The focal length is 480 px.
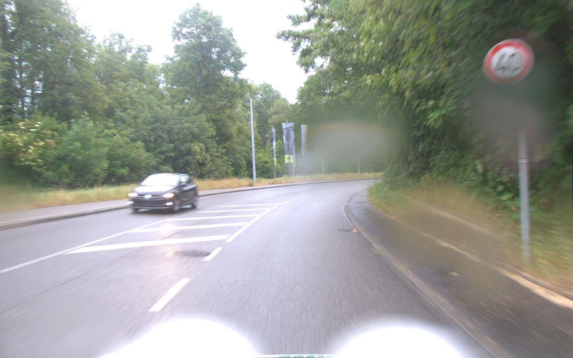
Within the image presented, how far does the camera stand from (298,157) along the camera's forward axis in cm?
7487

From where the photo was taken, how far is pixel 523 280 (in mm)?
6273

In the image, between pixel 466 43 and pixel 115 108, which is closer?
pixel 466 43

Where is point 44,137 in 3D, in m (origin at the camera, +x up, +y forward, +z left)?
(2.23, 29.29, 15.03)

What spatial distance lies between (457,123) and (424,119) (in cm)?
95

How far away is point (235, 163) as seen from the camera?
56822 millimetres

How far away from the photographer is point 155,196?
18.4 meters

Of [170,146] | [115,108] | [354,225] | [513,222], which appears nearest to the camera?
[513,222]

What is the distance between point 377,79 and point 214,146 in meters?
39.7

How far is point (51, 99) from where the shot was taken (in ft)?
114

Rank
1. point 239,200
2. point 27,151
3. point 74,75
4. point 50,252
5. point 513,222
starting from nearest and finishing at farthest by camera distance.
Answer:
point 513,222, point 50,252, point 239,200, point 27,151, point 74,75

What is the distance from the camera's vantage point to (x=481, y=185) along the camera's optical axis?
480 inches

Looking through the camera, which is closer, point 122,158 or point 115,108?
point 122,158

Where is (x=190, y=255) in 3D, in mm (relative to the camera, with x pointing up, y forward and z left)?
(-1404, 8909, 1866)

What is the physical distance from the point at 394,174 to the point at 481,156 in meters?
14.8

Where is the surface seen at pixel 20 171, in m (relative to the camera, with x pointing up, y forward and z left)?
(0.27, 28.66, 16.11)

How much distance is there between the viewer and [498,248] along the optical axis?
741 cm

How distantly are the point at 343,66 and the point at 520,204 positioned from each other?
6.46m

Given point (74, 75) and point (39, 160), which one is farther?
point (74, 75)

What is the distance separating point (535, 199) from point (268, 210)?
1187 cm

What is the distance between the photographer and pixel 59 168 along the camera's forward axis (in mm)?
30566

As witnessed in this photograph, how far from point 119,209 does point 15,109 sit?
19.3 m

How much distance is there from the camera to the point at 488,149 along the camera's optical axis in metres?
11.3
